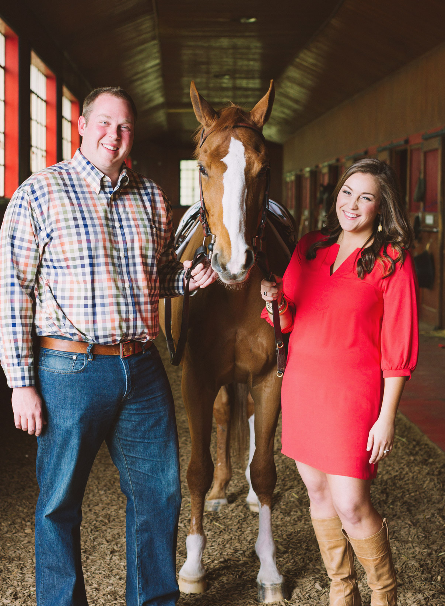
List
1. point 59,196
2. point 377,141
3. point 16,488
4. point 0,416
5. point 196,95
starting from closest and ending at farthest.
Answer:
point 59,196
point 196,95
point 16,488
point 0,416
point 377,141

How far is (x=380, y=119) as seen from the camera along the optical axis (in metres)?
10.9

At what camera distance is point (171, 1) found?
8988mm

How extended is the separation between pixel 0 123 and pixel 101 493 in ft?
13.5

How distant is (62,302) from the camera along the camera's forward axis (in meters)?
1.82

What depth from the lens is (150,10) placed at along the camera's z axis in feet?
30.0

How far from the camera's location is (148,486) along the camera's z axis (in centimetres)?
203

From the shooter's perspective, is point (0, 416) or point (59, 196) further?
point (0, 416)

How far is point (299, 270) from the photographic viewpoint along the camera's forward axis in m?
2.10

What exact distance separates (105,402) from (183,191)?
23.0 m

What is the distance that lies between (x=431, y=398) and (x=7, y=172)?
447cm

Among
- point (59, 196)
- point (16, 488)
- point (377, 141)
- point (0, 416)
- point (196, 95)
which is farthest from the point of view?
point (377, 141)

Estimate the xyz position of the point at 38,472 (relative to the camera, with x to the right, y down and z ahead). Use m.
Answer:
(-0.54, 0.50, 1.92)

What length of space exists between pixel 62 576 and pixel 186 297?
3.03 ft

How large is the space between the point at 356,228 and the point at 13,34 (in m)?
5.45

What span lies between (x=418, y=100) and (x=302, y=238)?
7632 millimetres

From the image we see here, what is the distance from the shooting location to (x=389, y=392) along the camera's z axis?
189cm

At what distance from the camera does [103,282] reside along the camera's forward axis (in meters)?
1.83

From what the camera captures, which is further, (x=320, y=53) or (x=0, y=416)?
(x=320, y=53)

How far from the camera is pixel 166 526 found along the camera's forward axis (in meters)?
2.06

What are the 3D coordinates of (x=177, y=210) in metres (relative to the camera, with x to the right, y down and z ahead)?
(-1.53, -3.16, 22.78)

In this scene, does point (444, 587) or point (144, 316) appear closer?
point (144, 316)

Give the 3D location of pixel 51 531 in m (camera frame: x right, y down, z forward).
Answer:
(-0.49, 0.66, 1.88)
